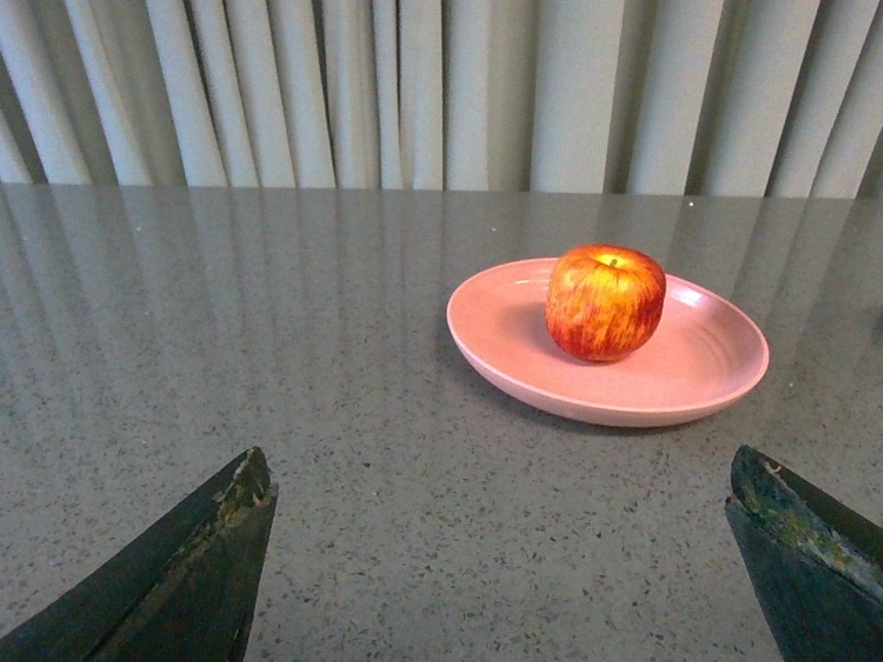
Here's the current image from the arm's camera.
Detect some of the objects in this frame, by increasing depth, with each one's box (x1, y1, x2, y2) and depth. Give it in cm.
red apple: [545, 244, 666, 361], 30.8 cm
pink plate: [447, 258, 770, 426], 35.3 cm
white curtain: [0, 0, 883, 197], 67.9 cm

